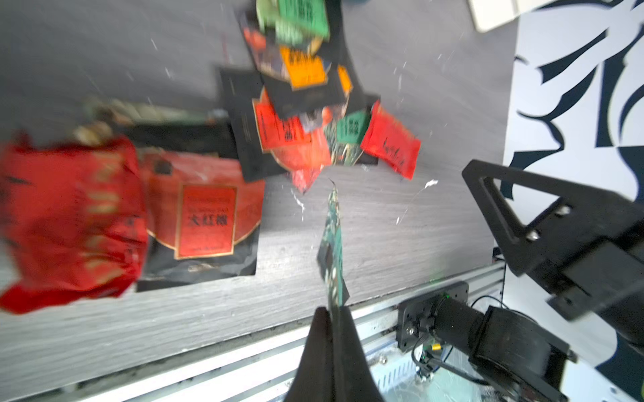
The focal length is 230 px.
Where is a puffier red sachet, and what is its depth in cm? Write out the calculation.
Pixel: (74, 233)
Opposite edges: (65, 146), (75, 299)
Size in the image = √((75 − 65)² + (299 − 146)²) = 153 px
Physical size ≈ 7.0 cm
Depth = focal length × physical size / size in the image = 230 × 7.0 / 153 = 10.5 cm
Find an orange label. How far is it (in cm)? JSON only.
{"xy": [206, 203], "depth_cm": 15.8}
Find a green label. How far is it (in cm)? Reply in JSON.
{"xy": [305, 13], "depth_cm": 19.9}
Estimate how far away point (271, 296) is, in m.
0.21
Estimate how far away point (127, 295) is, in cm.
15.4
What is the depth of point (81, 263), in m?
0.11
